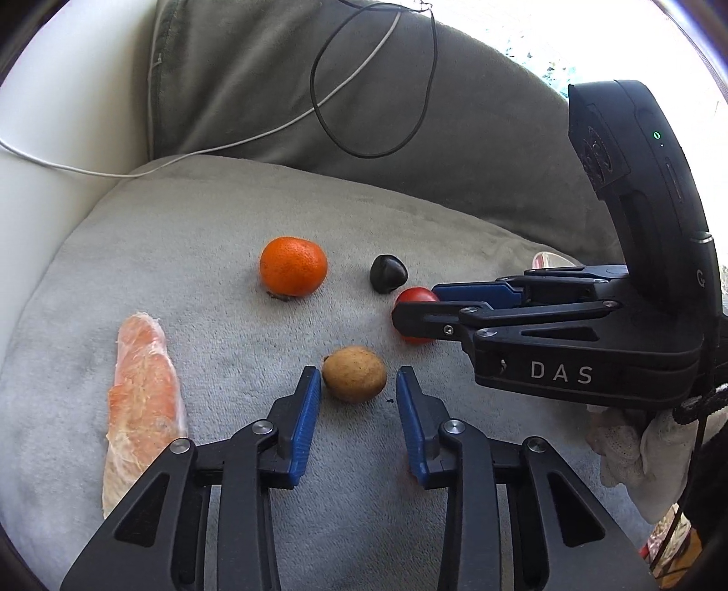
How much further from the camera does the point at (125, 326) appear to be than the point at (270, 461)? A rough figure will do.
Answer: 36 mm
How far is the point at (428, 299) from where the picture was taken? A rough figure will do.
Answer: 153 mm
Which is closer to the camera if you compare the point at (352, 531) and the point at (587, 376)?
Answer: The point at (587, 376)
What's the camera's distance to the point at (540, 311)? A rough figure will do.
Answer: 87 mm
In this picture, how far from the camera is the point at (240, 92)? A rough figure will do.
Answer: 188 mm
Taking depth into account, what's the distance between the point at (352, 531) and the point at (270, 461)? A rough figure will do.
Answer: 58 mm
